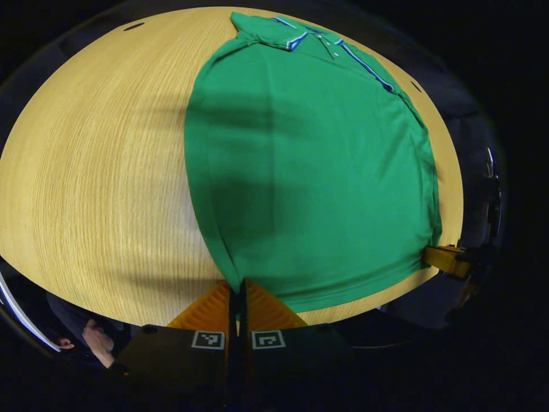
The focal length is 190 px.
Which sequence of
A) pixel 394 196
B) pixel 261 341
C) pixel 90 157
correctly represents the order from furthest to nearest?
pixel 394 196
pixel 90 157
pixel 261 341

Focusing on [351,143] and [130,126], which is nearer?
[130,126]

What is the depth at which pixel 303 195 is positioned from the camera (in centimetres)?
15.7

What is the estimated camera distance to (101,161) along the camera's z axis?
0.318 ft

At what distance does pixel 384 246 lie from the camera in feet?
0.658

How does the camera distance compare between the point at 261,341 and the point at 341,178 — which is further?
the point at 341,178

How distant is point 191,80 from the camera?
122mm

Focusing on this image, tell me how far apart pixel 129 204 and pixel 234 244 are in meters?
0.093

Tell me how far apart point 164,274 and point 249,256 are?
0.076 meters

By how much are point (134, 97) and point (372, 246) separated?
31.1cm

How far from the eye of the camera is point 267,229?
148 mm

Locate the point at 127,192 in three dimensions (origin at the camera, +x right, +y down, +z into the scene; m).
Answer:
(-0.112, -0.013, 0.108)

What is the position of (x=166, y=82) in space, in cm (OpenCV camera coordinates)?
(-9.4, -14.0, 11.4)

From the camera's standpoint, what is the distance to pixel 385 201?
195mm

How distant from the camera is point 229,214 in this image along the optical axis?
0.139 m

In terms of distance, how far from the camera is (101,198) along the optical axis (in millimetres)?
99

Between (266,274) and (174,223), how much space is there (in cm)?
9.3
